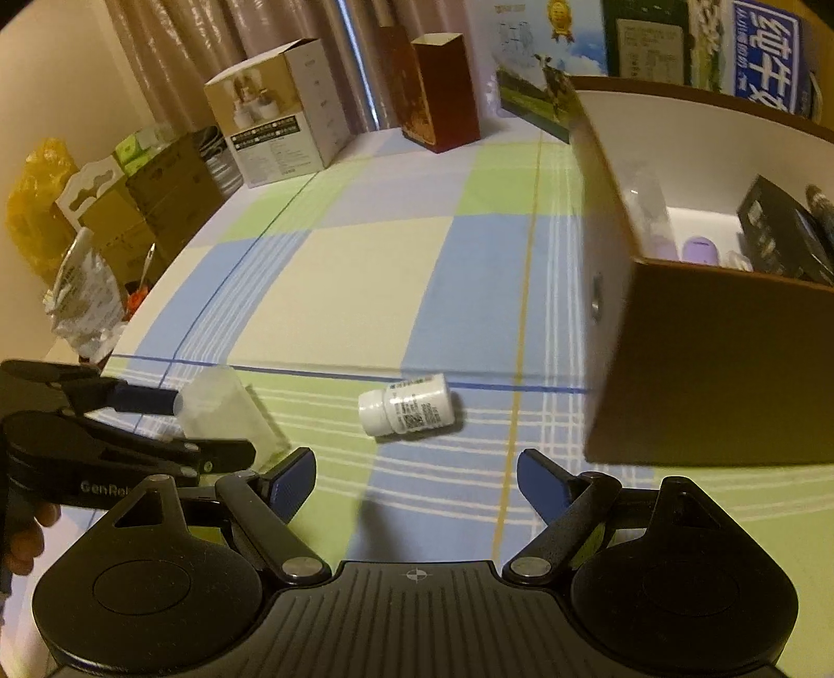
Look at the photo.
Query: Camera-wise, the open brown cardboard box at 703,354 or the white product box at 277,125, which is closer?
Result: The open brown cardboard box
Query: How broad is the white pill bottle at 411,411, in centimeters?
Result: 2.7 cm
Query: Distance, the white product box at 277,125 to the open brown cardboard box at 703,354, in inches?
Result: 20.3 in
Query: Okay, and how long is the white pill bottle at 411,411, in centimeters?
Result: 4.9 cm
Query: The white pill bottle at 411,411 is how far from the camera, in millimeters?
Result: 195 mm
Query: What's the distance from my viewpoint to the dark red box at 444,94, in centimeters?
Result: 37.3 cm
